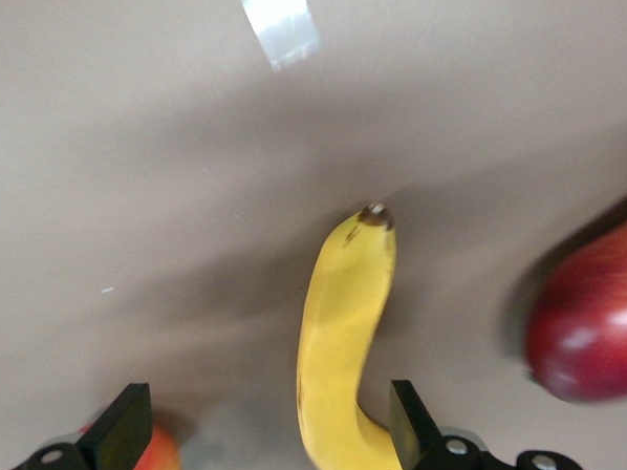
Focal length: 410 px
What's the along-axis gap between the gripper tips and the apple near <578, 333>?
~0.5 inches

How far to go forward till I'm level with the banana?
~2.1 inches

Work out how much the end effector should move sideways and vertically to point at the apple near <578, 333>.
Right by 5.2 inches, up by 0.8 inches

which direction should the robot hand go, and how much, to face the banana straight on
Right by 1.6 inches, down by 2.4 inches

